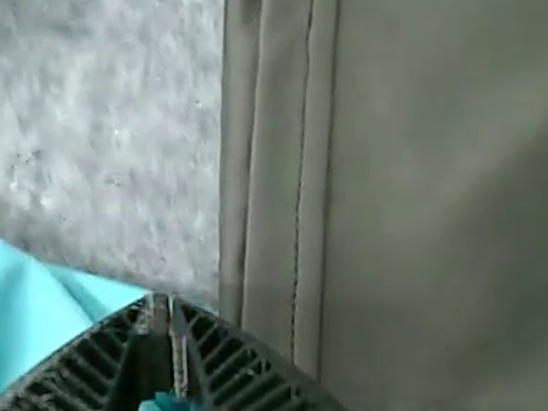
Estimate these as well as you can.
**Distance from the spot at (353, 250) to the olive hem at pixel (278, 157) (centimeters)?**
2.5

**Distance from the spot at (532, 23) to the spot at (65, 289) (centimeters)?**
11.1

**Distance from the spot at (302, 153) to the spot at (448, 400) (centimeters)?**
5.8

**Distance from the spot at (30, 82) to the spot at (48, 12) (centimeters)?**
1.7

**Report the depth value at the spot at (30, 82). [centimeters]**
14.4

